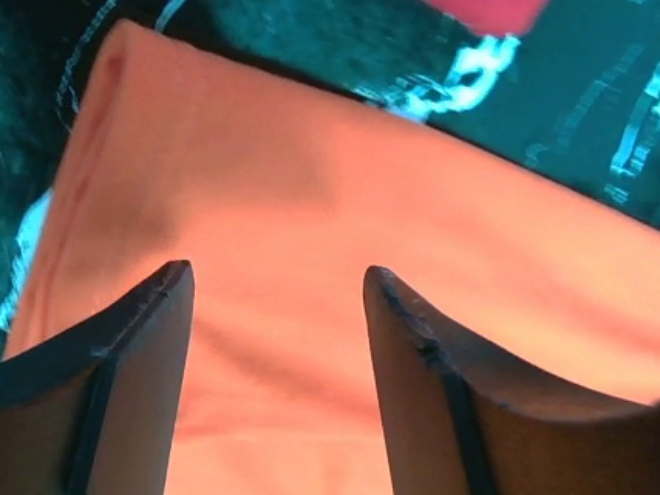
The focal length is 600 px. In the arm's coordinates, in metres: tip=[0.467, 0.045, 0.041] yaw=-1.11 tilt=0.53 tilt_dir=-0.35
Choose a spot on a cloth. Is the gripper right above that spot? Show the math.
Cloth: pixel (237, 169)
Spot straight below the gripper: (242, 225)
Gap right in the image ≈ -0.001 m
Gap up in the image ≈ 0.017 m
Image right, in the arm's axes = (cos(yaw), sin(yaw)) = (cos(-1.11), sin(-1.11)) = (0.445, -0.896)
Image up, in the arm's axes = (-sin(yaw), cos(yaw)) = (0.896, 0.445)
Move = gap right * image right + gap up * image up = -0.001 * (0.445, -0.896) + 0.017 * (0.896, 0.445) = (0.015, 0.008) m
Target = tip + move = (0.467, 0.045) + (0.015, 0.008) = (0.482, 0.053) m
Distance to move = sqrt(0.015^2 + 0.008^2) = 0.017 m
Lined up (within 0.02 m)? 0.017 < 0.02, so yes
